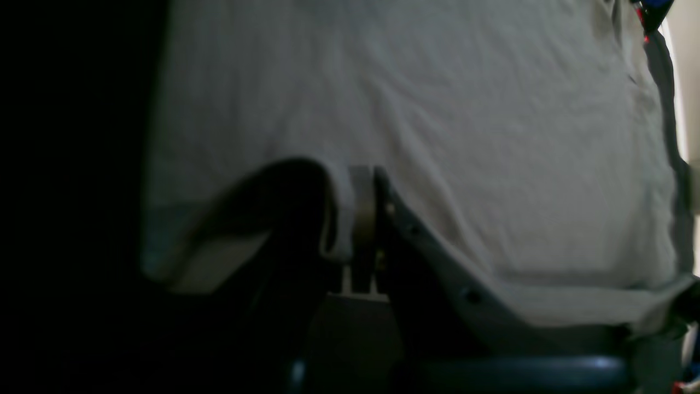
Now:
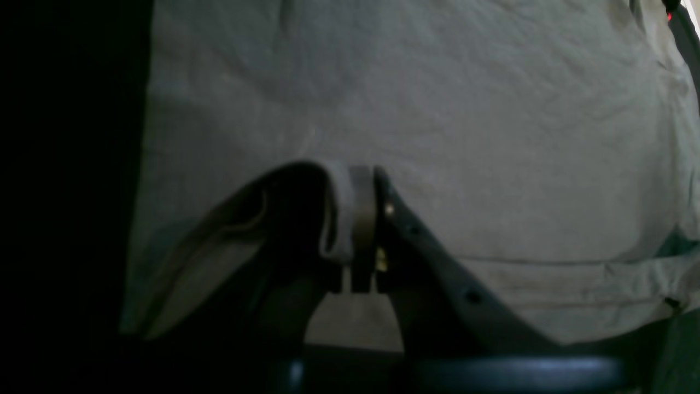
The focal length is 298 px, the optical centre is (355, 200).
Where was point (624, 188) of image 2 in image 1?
[600, 182]
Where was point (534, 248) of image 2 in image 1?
[525, 216]
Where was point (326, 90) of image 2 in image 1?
[363, 27]
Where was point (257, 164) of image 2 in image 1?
[294, 78]
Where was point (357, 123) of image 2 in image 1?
[386, 64]
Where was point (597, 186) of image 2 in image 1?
[579, 174]
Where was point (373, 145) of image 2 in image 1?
[399, 89]
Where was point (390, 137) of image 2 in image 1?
[414, 85]
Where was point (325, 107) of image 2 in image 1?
[360, 42]
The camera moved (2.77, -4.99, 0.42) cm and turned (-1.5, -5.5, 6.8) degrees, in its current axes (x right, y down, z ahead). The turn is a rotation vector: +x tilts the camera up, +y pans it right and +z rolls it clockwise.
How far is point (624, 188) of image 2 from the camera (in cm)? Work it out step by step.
Same point in image 1: (600, 182)
Lens distortion: small
Corrected for the turn = (600, 182) rotated by (1.5, 5.5, -6.8) degrees = (648, 139)
Shift in y = 139 − 188 = -49 px
Pixels from centre = 139 − 200 = -61 px
Depth = (focal length × move down − pixels from centre × move ahead) ÷ shift = (298 × (-4.99) − (-61) × 0.42) ÷ (-49) = (-1487.02 − (-25.62)) ÷ (-49) = -1461.4 ÷ (-49) = 29.8 cm
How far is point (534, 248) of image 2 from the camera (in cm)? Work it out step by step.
Same point in image 1: (525, 216)
Lens distortion: small
Corrected for the turn = (525, 216) rotated by (1.5, 5.5, -6.8) degrees = (565, 186)
Shift in y = 186 − 248 = -62 px
Pixels from centre = 186 − 200 = -14 px
Depth = (focal length × move down − pixels from centre × move ahead) ÷ shift = (298 × (-4.99) − (-14) × 0.42) ÷ (-62) = (-1487.02 − (-5.88)) ÷ (-62) = -1481.14 ÷ (-62) = 23.9 cm
